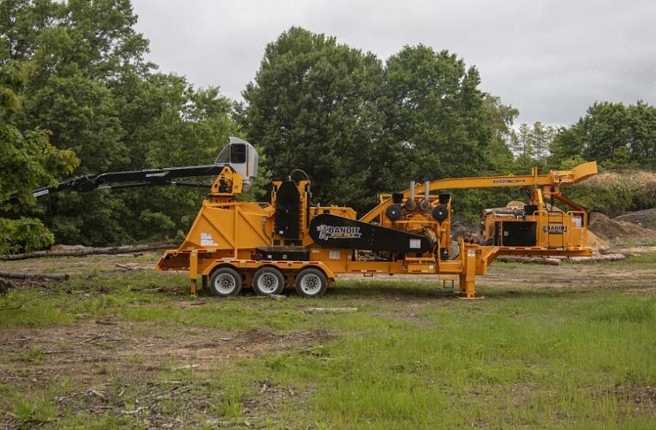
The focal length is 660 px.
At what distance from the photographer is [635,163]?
5534cm

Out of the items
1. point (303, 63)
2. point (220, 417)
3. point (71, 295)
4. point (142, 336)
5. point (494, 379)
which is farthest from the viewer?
point (303, 63)

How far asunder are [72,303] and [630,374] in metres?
11.6

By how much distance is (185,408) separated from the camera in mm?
7406

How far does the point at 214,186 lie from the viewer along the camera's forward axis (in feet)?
58.2

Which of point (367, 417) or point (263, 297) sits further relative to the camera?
point (263, 297)

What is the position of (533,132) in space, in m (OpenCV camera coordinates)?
(18.22, -7.28, 58.44)

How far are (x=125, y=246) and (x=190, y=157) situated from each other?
1190 cm

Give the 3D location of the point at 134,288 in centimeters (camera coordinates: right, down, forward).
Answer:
(-535, 202, 1817)

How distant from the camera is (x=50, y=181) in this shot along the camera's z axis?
12180 mm

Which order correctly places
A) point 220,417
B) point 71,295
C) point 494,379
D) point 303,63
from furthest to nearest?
point 303,63, point 71,295, point 494,379, point 220,417

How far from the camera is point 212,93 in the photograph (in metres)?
40.9

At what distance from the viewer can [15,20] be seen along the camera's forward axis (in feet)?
128

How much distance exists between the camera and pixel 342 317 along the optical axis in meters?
13.7

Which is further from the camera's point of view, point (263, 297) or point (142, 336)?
point (263, 297)

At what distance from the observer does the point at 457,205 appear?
43688 mm

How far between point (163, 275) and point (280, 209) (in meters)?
6.25

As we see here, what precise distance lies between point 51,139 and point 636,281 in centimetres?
2699

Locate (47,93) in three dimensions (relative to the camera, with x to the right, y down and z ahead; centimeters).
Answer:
(-1364, -592, 3209)

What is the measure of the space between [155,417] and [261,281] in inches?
395

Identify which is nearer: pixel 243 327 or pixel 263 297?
pixel 243 327

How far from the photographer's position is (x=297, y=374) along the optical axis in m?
8.88

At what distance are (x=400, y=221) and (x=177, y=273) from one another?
8725 mm
